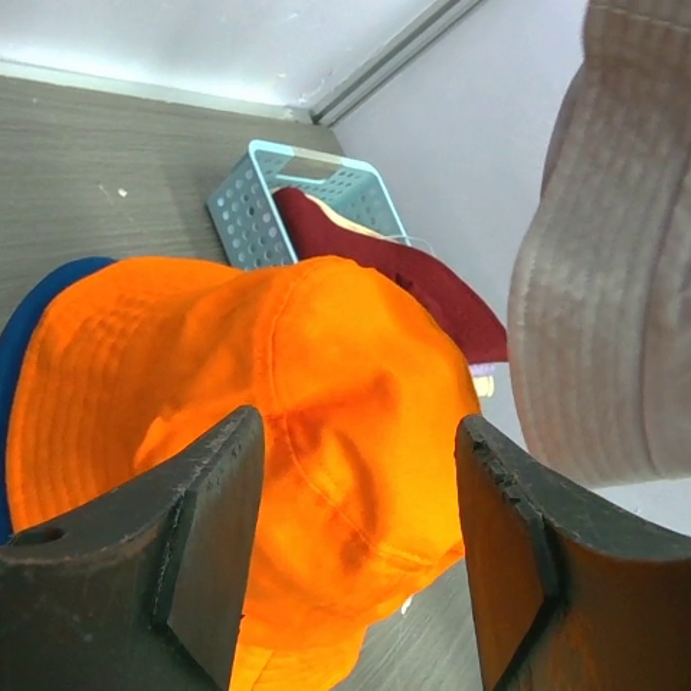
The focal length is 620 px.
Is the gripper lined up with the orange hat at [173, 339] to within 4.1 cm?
No.
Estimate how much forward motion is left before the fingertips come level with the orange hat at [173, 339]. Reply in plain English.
Counting only the direction the gripper points, the orange hat at [173, 339] is ahead of the jaw tips by 8.5 cm.
